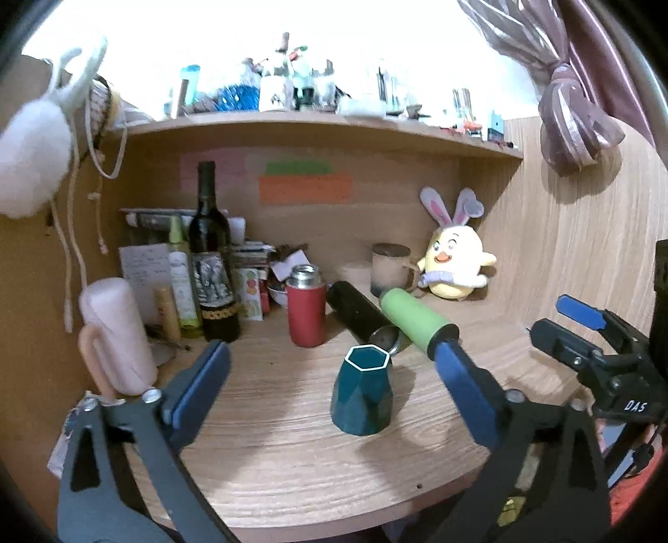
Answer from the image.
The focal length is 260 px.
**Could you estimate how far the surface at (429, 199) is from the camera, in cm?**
Approx. 59.2 centimeters

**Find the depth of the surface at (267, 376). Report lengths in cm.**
Approx. 33.5 centimeters

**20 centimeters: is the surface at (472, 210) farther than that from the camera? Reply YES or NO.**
YES

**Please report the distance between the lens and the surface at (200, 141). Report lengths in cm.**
Approx. 37.3 centimeters

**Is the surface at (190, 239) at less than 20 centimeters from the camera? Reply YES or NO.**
NO

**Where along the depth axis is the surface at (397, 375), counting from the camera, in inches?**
Approx. 13.4 inches

